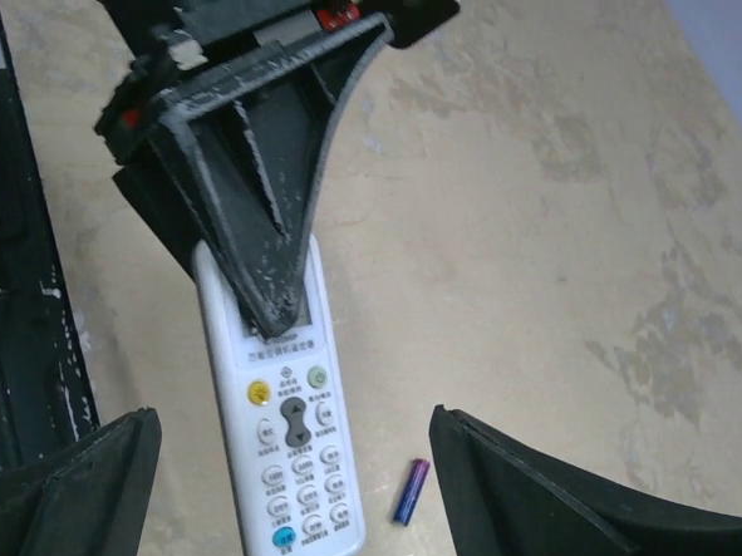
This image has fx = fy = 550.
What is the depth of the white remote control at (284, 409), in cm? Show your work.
Actual size: about 4.8 cm
Edge pixels: (221, 420), (343, 399)
Apparent size = sqrt((343 - 221)^2 + (420 - 399)^2) = 124 px
Depth = focal length * actual size / apparent size = 550 * 4.8 / 124 = 21.3 cm
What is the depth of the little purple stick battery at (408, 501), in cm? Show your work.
Actual size: about 4.3 cm
Edge pixels: (400, 524), (423, 460)
Apparent size = sqrt((423 - 400)^2 + (524 - 460)^2) = 68 px
Depth = focal length * actual size / apparent size = 550 * 4.3 / 68 = 34.8 cm
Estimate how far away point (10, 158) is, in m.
0.349
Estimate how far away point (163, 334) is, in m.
0.346
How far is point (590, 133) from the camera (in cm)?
52.0
